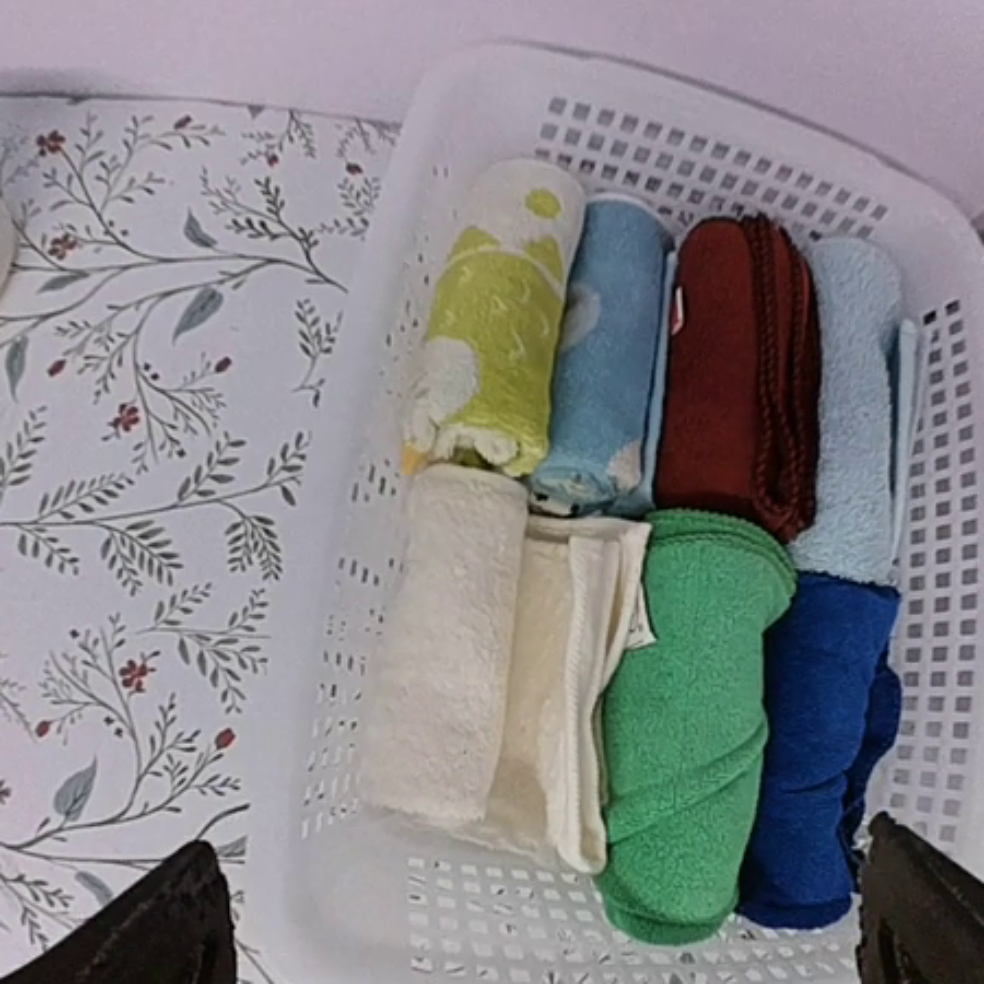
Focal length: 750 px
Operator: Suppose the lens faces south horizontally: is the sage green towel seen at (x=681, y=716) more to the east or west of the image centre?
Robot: west
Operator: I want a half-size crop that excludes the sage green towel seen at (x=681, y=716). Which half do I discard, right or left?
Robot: right
